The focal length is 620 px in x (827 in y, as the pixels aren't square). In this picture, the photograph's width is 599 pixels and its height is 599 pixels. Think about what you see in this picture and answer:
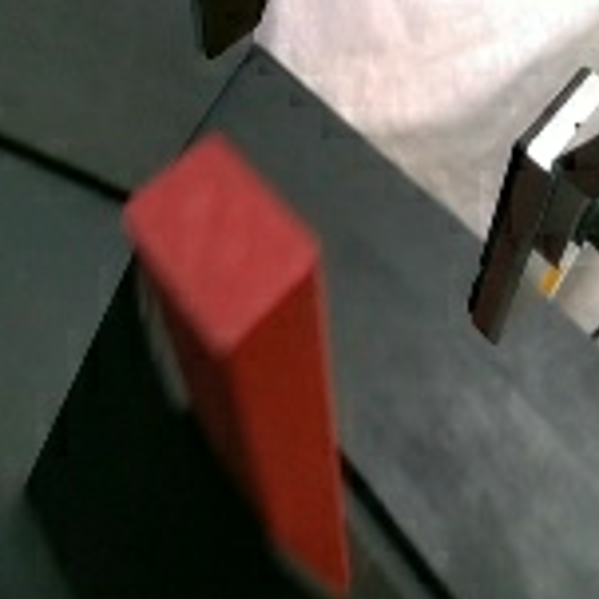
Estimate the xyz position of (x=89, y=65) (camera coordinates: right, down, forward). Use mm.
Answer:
(-163, -136, 478)

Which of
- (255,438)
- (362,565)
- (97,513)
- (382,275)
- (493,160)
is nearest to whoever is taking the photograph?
(255,438)

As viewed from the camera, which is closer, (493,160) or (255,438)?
(255,438)

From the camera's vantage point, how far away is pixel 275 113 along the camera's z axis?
0.60 m

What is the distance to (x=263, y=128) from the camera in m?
0.58

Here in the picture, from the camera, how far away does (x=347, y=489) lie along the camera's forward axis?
0.39 m

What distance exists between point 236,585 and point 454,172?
49.7cm

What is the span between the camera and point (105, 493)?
193mm

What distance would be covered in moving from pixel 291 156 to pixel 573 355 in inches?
10.53

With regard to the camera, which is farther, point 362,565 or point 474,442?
point 474,442

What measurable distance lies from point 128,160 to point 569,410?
0.36 metres

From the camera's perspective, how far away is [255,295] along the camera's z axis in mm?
121

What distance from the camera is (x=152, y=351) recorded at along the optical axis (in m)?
0.19

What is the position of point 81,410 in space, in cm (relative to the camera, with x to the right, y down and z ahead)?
(-7.1, 2.7, 20.3)

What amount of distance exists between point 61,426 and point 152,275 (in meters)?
0.09

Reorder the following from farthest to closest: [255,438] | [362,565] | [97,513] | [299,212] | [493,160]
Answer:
[493,160] > [299,212] > [362,565] > [97,513] > [255,438]

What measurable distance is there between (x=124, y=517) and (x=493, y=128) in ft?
1.64

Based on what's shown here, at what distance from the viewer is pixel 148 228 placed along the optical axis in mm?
133

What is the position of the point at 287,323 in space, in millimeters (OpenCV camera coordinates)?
(-2, 4, 127)

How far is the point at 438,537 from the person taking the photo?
14.68 inches

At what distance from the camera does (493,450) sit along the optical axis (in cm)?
40.4

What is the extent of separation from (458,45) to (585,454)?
0.35 metres

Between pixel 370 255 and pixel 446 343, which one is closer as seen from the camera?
pixel 446 343
